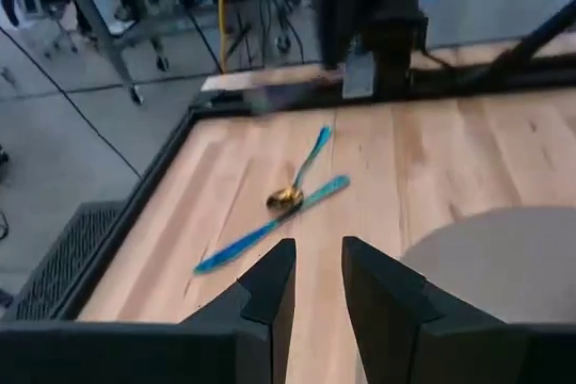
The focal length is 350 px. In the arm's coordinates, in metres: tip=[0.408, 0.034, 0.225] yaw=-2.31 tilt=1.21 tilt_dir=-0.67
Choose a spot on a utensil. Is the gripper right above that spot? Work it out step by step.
Utensil: at (284, 201)
Going straight down, the gripper lands: below the picture
Offset right in the picture ≈ -0.060 m
Offset up in the picture ≈ 0.268 m
Picture right, in the arm's axes = (cos(yaw), sin(yaw)) = (cos(-2.31), sin(-2.31)) = (-0.674, -0.739)
Picture up, in the arm's axes = (-sin(yaw), cos(yaw)) = (0.739, -0.674)
Move = offset right × picture right + offset up × picture up = -0.060 × (-0.674, -0.739) + 0.268 × (0.739, -0.674) = (0.238, -0.136) m
Target = tip + move = (0.408, 0.034) + (0.238, -0.136) = (0.646, -0.102) m
Distance to move = √(0.238² + (-0.136)²) = 0.274 m
Lined up (within 0.02 m)? 0.274 ≥ 0.02, so no
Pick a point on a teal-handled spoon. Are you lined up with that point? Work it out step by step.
Teal-handled spoon: at (235, 250)
Going straight down, the gripper lands: below the picture
Offset right in the picture ≈ -0.123 m
Offset up in the picture ≈ 0.205 m
Picture right, in the arm's axes = (cos(yaw), sin(yaw)) = (cos(-2.31), sin(-2.31)) = (-0.674, -0.739)
Picture up, in the arm's axes = (-sin(yaw), cos(yaw)) = (0.739, -0.674)
Move = offset right × picture right + offset up × picture up = -0.123 × (-0.674, -0.739) + 0.205 × (0.739, -0.674) = (0.234, -0.047) m
Target = tip + move = (0.408, 0.034) + (0.234, -0.047) = (0.642, -0.013) m
Distance to move = √(0.234² + (-0.047)²) = 0.239 m
Lined up (within 0.02 m)? 0.239 ≥ 0.02, so no
